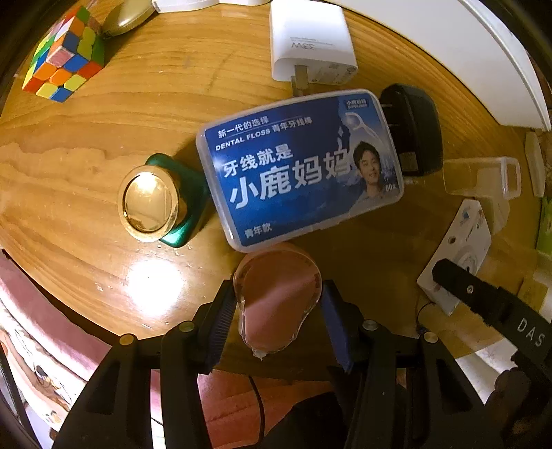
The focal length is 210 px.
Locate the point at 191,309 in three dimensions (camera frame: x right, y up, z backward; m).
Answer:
(-0.053, -0.049, -0.119)

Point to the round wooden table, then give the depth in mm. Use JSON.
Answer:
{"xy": [165, 86], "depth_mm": 90}

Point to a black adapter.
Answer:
(414,131)

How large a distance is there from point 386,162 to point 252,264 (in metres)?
0.078

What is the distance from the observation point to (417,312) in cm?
13.9

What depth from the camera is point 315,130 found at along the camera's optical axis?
7.2cm

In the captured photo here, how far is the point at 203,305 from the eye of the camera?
0.089 m

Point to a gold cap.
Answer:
[151,204]

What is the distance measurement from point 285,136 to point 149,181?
0.054 metres

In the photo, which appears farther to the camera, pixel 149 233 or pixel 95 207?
pixel 95 207

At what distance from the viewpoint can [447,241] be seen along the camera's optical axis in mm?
125

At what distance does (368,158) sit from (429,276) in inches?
4.47

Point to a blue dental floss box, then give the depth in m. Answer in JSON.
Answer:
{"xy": [296, 165], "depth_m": 0.074}

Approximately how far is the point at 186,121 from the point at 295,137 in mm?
67

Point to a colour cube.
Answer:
(65, 55)

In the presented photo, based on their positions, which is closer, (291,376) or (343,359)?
(343,359)

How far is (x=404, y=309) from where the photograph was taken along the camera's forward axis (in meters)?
0.136

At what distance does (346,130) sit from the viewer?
0.073m

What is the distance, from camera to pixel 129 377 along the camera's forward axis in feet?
0.138

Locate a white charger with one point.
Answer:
[310,45]

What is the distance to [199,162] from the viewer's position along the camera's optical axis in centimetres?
10.2

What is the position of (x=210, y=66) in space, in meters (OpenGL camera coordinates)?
(-0.038, 0.095, -0.091)
